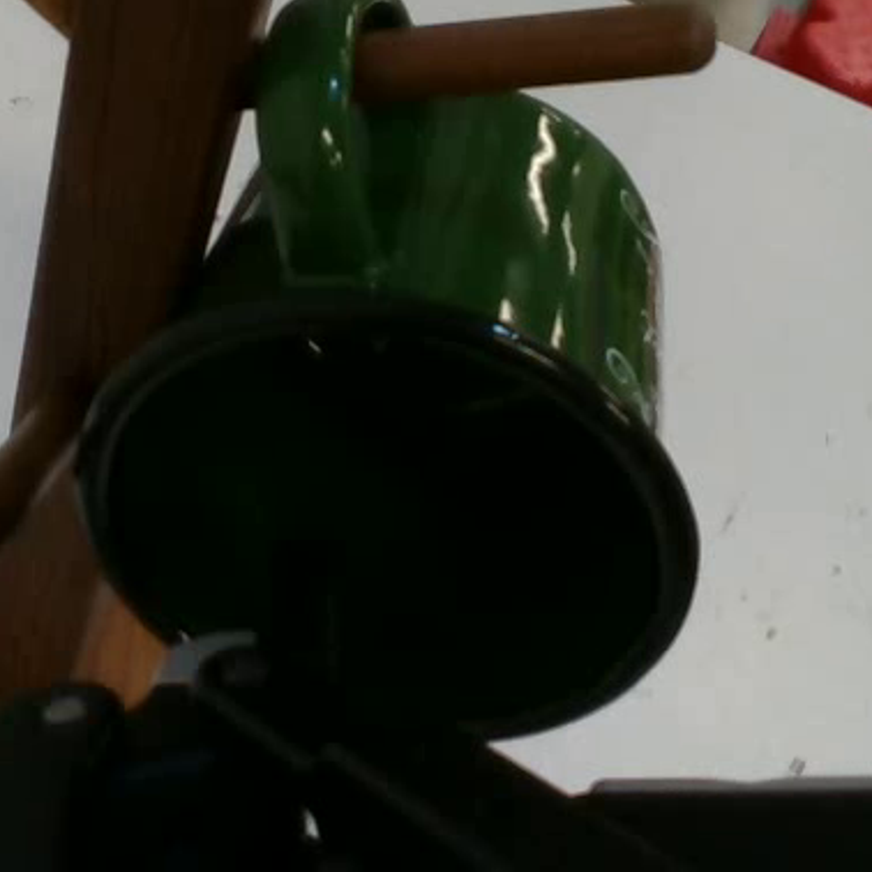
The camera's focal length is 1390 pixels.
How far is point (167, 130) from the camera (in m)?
0.195
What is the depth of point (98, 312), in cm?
22.0
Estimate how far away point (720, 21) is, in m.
1.846
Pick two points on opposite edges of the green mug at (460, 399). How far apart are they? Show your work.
Actual size: about 7.8 cm
Edges: (200, 277), (688, 507)
Size in the image = sqrt((688 - 200)^2 + (507 - 277)^2) = 539 px
